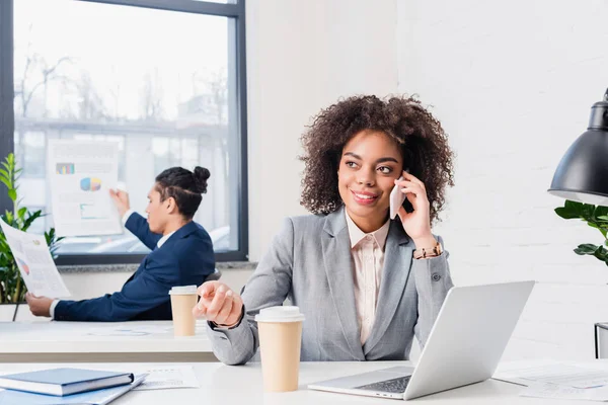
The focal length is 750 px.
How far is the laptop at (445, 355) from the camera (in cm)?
123.6
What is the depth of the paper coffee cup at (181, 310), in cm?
232.8
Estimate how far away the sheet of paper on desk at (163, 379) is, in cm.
134.7
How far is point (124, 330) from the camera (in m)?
2.502
